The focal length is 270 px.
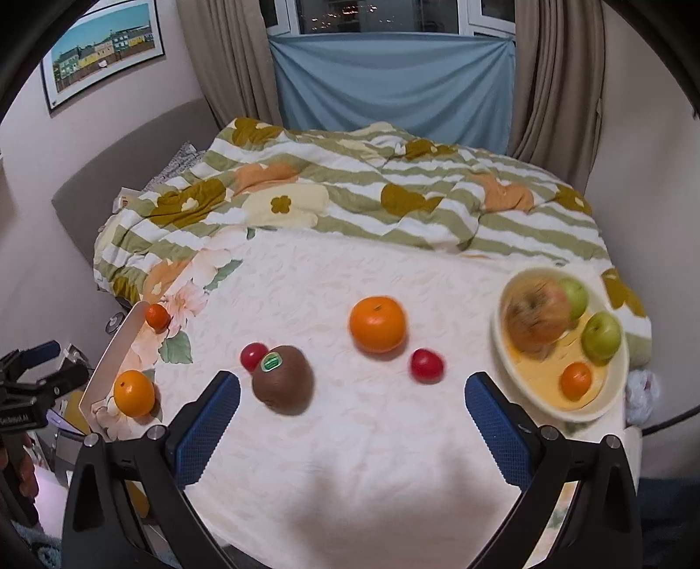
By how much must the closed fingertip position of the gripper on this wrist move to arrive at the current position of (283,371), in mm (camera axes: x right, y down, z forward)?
(-60, 26, 94)

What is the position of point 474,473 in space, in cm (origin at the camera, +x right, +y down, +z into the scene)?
(10.9, 15.3, 18.2)

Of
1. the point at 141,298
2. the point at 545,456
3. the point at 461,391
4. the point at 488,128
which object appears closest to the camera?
the point at 545,456

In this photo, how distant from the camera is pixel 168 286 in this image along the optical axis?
64.8 centimetres

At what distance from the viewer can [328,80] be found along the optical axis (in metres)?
1.127

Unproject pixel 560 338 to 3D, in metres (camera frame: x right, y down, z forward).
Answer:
(0.246, 0.046, 0.243)

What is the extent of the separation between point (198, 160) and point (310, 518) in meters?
1.430

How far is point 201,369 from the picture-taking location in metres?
0.272

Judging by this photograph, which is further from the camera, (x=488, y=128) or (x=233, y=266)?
(x=488, y=128)

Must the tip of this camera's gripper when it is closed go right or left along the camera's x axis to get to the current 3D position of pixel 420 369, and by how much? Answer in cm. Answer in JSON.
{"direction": "right", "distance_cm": 6.3}

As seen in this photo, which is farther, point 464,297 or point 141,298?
point 141,298

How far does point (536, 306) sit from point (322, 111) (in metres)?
1.586

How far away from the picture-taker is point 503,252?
0.592m

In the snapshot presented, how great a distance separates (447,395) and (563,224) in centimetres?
77.9

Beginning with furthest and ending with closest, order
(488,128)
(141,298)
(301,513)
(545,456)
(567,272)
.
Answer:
(488,128) → (141,298) → (567,272) → (301,513) → (545,456)

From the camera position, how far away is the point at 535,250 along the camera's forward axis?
585mm

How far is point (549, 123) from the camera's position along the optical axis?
2.593 ft

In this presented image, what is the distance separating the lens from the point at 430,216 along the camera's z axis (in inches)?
23.76

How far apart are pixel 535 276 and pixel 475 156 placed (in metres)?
0.908

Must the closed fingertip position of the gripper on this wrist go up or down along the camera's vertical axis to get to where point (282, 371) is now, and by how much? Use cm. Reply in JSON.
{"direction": "down", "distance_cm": 2.6}

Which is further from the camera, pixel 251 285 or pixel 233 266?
pixel 233 266

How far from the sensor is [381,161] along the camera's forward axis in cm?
94.3

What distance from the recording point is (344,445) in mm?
214

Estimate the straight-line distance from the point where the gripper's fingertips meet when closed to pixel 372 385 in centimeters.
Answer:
12.9

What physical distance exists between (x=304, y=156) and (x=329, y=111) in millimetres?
734

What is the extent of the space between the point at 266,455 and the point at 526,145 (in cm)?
148.9

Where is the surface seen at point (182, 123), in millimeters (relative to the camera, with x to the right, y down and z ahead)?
(-945, -985, 1039)
